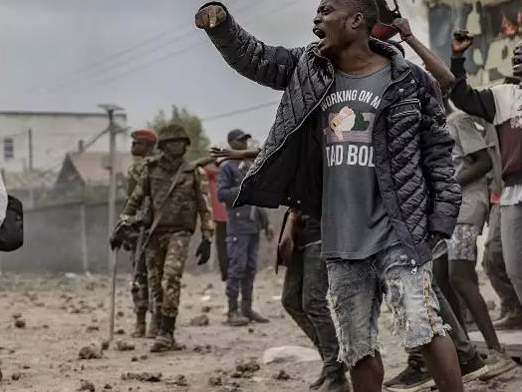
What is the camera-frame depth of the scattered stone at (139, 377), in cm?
677.3
